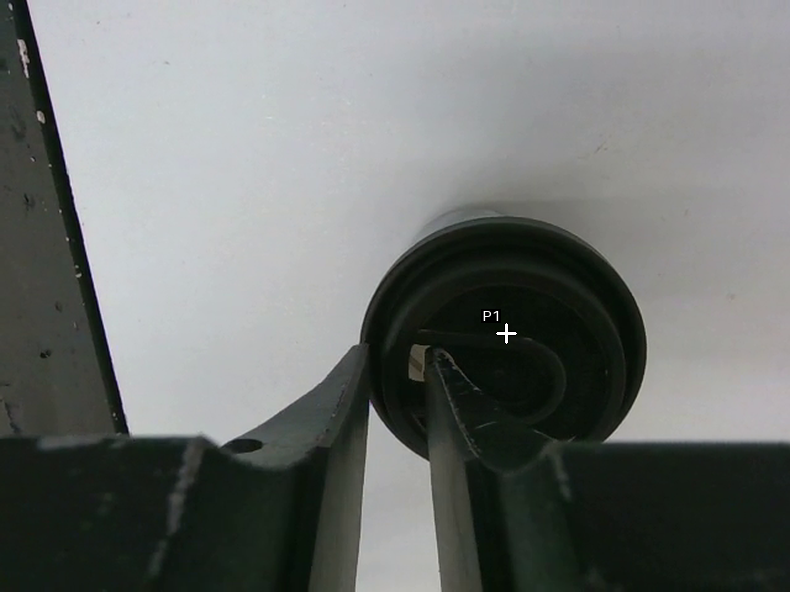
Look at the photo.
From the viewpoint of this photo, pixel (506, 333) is 14cm away.
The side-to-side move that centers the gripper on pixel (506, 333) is 3cm to the right.
